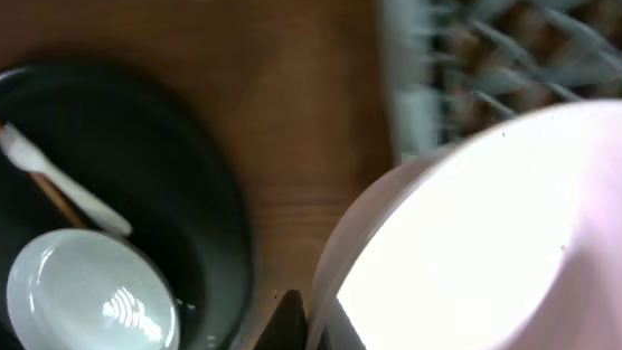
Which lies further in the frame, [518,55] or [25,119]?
[25,119]

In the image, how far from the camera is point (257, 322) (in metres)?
0.360

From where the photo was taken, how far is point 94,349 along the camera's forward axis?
38.7 cm

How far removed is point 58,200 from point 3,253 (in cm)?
9.6

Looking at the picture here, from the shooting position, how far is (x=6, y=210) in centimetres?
37.3

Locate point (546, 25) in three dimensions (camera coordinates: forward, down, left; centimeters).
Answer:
(27.7, -11.5, -18.1)

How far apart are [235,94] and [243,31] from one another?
0.180 feet

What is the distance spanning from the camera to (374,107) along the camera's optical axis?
314mm

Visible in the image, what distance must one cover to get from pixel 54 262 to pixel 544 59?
1.591 feet

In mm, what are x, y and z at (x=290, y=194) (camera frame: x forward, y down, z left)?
(336, 18, 19)

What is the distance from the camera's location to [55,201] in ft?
1.192

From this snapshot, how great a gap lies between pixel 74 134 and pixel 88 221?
3.44 inches

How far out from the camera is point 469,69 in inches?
11.33

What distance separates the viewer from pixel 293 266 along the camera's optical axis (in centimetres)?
34.6

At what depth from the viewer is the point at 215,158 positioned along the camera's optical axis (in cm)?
33.5

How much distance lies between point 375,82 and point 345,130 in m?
0.048

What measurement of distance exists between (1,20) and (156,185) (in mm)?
218

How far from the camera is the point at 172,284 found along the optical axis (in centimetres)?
36.3

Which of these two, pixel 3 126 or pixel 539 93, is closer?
pixel 539 93

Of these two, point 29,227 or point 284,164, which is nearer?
point 284,164

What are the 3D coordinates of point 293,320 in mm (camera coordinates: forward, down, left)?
(75, 30, 4)
